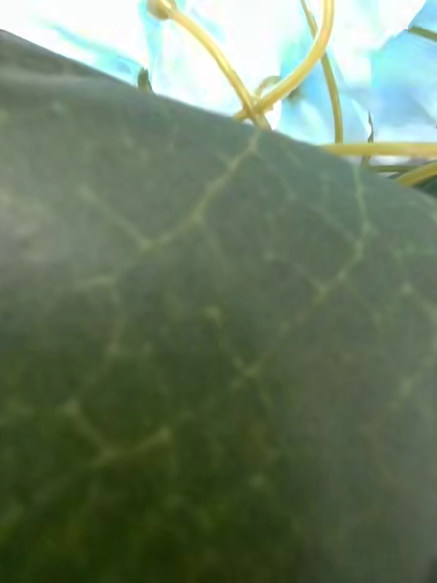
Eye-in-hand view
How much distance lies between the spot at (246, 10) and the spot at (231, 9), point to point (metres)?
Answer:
Around 0.006 meters.
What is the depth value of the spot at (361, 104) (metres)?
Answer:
Around 0.129 meters.
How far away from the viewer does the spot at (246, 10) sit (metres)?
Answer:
Around 0.140 meters.
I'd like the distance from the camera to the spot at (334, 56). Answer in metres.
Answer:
Around 0.132 meters.
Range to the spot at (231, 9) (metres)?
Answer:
Around 0.142 meters.
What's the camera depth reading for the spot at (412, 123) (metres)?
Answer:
Around 0.124 meters.
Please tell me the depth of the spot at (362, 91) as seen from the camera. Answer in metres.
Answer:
Around 0.130 meters.
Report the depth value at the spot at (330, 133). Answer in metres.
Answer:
Around 0.131 meters.
